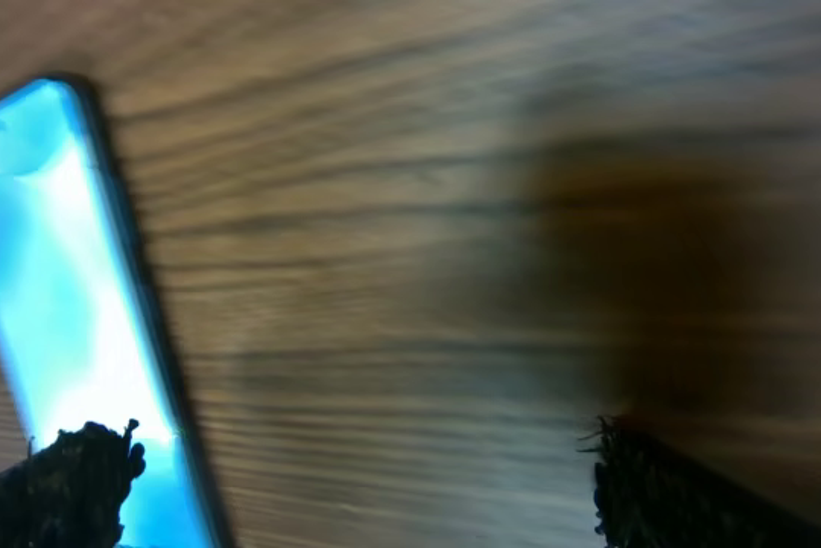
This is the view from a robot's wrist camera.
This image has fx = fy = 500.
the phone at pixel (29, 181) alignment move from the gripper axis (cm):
left: 10.0, up: 3.6
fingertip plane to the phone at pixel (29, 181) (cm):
6.6
